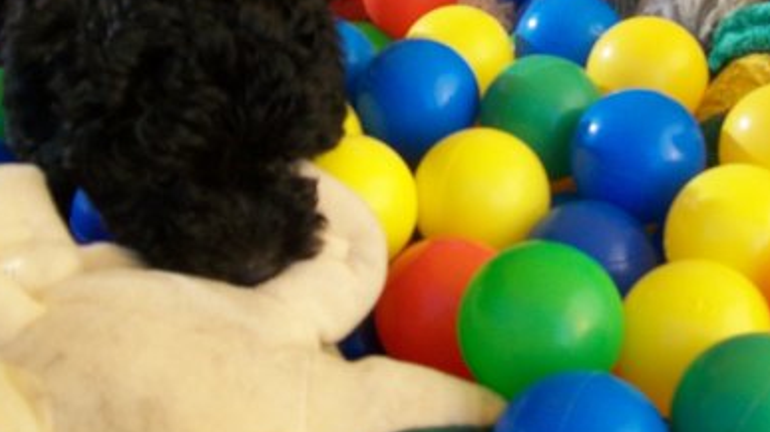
true length of the yellow plastic ball at pixel <683, 321> (metres): 0.074
width of the green plastic ball at pixel <538, 317> in scene (metres): 0.074
the blue plastic ball at pixel <637, 152> width, estimated (metres): 0.071
